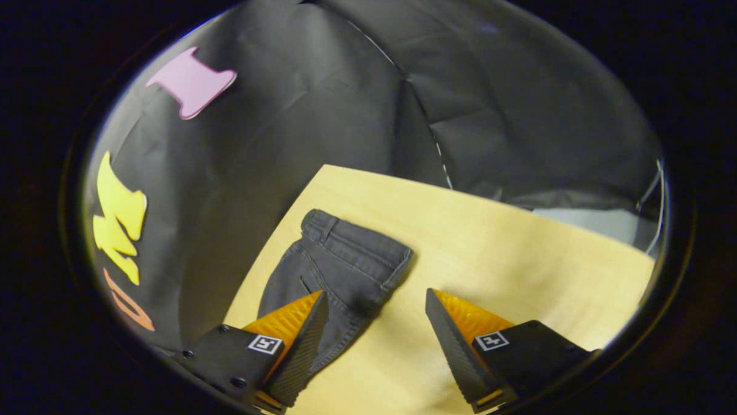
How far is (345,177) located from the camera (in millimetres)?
373

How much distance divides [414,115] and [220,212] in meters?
0.635

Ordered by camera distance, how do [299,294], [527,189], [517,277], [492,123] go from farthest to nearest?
[527,189]
[492,123]
[299,294]
[517,277]

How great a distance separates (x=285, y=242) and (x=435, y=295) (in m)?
0.341

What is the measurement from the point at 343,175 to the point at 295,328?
33.4 centimetres

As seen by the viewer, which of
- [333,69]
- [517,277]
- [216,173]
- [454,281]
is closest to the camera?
[517,277]

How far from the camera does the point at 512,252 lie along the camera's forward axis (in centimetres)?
12.2

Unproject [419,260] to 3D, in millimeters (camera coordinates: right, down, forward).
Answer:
(49, 57, 176)

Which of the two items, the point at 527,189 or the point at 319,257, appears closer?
the point at 319,257

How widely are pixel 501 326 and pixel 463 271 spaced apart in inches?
2.95

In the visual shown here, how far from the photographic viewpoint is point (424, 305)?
14.6cm

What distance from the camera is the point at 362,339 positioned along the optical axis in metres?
0.157

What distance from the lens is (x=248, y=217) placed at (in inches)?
16.16

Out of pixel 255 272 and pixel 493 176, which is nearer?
pixel 255 272

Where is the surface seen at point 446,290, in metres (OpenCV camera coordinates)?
(0.066, 0.080, 0.143)

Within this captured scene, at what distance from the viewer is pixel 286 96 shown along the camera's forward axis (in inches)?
14.23

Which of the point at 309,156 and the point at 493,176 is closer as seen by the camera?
the point at 309,156

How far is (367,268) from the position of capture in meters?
0.192

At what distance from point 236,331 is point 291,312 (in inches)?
1.80

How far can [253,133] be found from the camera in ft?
1.149

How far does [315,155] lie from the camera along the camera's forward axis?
476 millimetres

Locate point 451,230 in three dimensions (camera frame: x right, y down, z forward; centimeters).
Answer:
(7.9, 2.5, 17.3)
